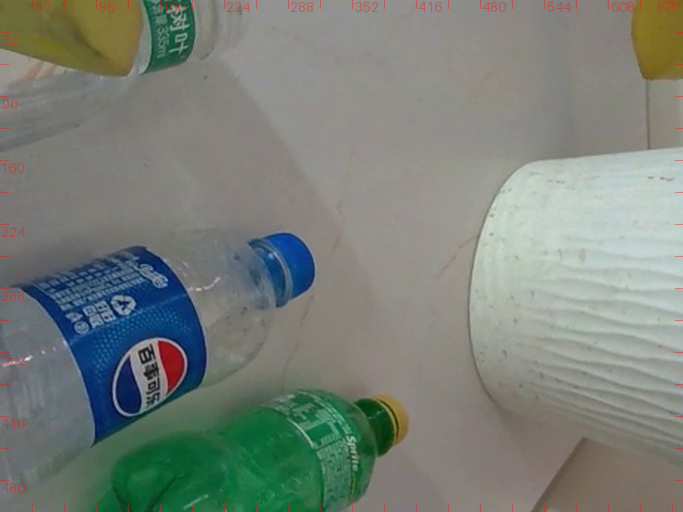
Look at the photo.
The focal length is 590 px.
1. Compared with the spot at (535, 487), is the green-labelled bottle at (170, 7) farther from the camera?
nope
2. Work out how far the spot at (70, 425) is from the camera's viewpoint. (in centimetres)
17.4 centimeters
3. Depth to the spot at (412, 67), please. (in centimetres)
35.9 centimeters
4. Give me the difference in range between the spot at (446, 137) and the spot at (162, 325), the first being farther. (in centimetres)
19.8 centimeters
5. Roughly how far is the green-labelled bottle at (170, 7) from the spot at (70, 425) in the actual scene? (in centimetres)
13.3 centimeters
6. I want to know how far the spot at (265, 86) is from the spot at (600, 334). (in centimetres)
24.7 centimeters
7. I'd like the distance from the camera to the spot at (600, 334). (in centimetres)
35.1 centimeters
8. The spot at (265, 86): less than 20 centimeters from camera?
nope
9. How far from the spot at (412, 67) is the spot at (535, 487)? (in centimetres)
41.3 centimeters
